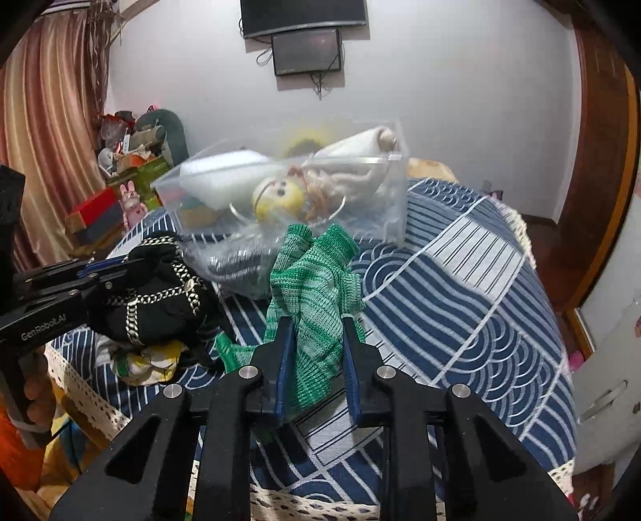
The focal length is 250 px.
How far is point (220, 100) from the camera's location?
128.9 cm

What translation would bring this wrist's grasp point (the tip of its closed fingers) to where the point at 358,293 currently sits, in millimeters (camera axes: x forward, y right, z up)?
(5, 23, 22)

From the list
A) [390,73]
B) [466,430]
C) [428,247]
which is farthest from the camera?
[390,73]

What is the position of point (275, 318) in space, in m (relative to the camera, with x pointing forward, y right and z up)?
(0.121, -0.019, -0.026)

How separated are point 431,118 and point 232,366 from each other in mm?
1637

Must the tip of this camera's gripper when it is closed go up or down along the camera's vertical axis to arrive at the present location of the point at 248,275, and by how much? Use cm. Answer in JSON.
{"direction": "up", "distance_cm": 3.1}

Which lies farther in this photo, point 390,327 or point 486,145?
point 486,145

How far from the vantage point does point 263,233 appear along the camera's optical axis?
8.69 inches

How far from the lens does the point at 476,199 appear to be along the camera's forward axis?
0.725 feet

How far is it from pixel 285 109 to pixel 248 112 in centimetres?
24.5

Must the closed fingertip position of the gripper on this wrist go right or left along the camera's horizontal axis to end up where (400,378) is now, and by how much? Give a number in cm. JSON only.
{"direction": "right", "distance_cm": 2.8}

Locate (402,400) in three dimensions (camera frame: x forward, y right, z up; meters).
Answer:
(0.063, 0.026, -0.040)

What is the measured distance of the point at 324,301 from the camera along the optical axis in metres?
0.113

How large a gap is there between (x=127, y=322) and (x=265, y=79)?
160.7cm

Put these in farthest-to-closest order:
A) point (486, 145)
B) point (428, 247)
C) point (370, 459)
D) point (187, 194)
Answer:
1. point (486, 145)
2. point (187, 194)
3. point (428, 247)
4. point (370, 459)

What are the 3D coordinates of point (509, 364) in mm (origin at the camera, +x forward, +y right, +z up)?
(103, 115, -58)

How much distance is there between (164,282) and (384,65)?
5.142ft

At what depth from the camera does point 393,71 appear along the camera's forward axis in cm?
105.7

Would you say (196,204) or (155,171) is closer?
(196,204)

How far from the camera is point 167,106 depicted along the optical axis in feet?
4.271

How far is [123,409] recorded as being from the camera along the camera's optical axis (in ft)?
0.357

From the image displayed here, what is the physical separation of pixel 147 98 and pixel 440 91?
6.766ft

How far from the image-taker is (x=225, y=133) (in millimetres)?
1443

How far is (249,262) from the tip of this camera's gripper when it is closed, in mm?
58

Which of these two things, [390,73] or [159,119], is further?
[159,119]

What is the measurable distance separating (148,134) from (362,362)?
76.19 inches

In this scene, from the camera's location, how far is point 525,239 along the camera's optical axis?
0.733 feet
